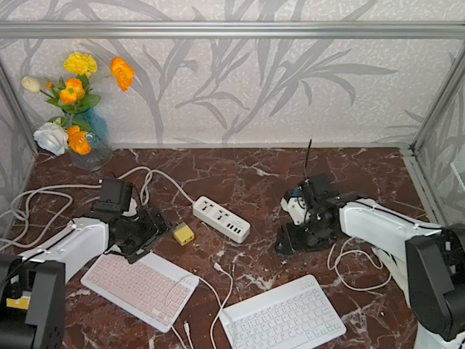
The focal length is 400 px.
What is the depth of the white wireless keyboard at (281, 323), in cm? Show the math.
Opposite edges: (230, 345), (332, 301)
Actual span ≈ 25.3 cm
Span in the image = √((332 - 230)² + (345 - 301)²) = 111 px
Distance = focal length · actual span / span in the image = 400 · 25.3 / 111 = 91.2 cm
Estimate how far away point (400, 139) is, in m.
1.27
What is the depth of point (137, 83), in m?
1.11
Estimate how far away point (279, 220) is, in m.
1.07
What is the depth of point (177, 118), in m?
1.20
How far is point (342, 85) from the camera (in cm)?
111.5
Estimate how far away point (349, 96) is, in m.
1.15
